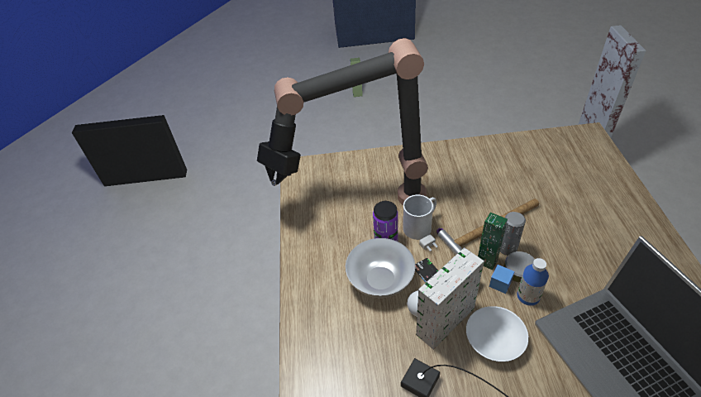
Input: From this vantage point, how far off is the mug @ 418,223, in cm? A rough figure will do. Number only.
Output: 141
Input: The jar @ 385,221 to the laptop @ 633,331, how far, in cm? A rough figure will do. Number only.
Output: 66
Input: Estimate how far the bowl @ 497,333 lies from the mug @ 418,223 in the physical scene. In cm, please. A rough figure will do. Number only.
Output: 36
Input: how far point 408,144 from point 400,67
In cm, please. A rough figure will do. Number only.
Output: 26
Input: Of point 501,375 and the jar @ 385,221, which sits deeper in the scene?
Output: jar @ 385,221
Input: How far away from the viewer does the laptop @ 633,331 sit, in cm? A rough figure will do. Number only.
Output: 121
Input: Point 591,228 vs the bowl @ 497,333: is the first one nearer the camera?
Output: no
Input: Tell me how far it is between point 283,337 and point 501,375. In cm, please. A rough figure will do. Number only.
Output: 54
